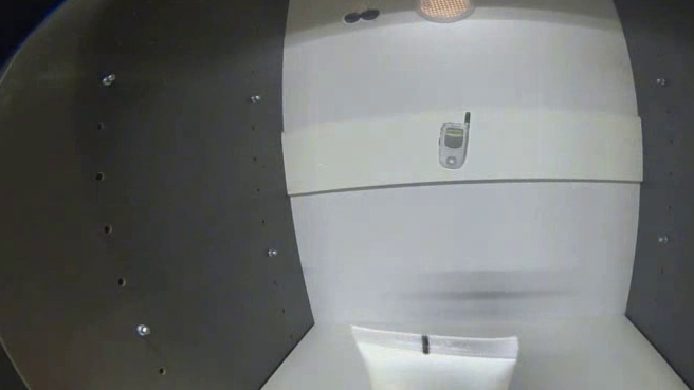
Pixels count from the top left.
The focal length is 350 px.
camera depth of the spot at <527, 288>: 281 millimeters
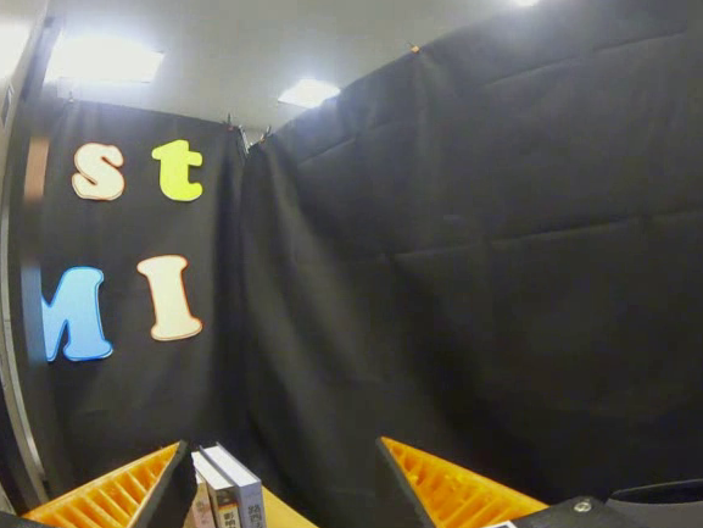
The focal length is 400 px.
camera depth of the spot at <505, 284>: 717 millimeters
